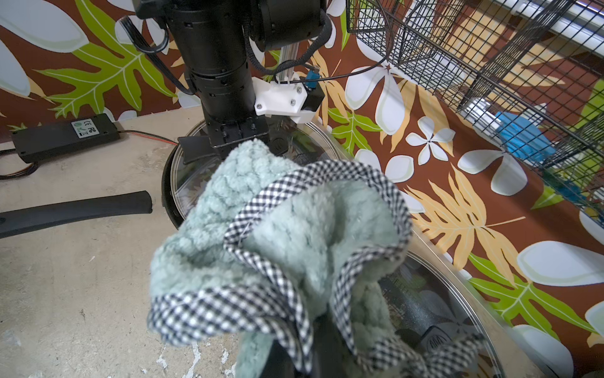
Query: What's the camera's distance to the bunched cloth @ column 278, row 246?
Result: It's about 7.7 centimeters away.
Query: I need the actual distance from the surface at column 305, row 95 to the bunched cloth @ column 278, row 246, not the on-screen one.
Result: Estimated: 22.7 centimeters.
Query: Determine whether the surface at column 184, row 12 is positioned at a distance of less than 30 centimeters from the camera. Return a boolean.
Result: True
